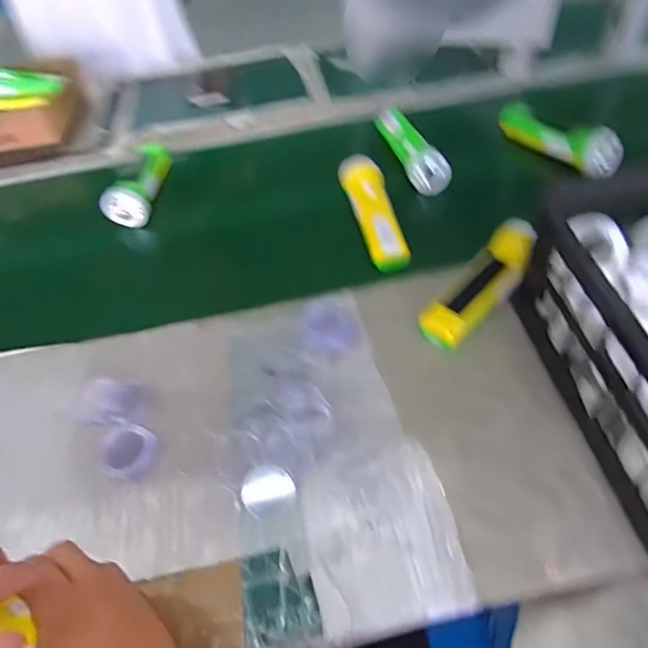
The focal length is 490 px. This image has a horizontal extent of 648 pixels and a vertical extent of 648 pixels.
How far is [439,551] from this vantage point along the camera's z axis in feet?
1.257

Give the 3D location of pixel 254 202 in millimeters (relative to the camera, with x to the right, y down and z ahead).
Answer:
(-108, -190, 757)

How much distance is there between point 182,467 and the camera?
0.441 m

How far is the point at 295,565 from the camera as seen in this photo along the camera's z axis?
0.389 m

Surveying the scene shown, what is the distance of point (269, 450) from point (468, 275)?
0.280 m

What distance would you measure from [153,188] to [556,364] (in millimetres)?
592

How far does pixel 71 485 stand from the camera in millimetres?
440

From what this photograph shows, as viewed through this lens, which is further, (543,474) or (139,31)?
(139,31)

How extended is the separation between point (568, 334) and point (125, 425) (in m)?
0.419

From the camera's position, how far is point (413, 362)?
486 mm

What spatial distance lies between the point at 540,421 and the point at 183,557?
1.060 feet

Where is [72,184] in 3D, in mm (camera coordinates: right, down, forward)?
(-441, -245, 852)

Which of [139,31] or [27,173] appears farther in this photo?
[139,31]

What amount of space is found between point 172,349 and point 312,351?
0.156 meters

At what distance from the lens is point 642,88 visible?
0.824 metres

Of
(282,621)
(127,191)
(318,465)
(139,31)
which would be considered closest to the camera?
(282,621)

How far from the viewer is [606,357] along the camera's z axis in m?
0.389

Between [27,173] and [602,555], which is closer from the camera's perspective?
[602,555]

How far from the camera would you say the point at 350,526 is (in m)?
0.400

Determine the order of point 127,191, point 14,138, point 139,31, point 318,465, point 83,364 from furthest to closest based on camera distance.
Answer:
point 139,31
point 14,138
point 127,191
point 83,364
point 318,465

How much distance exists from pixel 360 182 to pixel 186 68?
2.145ft

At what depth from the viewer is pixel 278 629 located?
0.366 meters

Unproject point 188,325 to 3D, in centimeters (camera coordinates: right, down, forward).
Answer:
(-15.6, 0.2, 56.0)
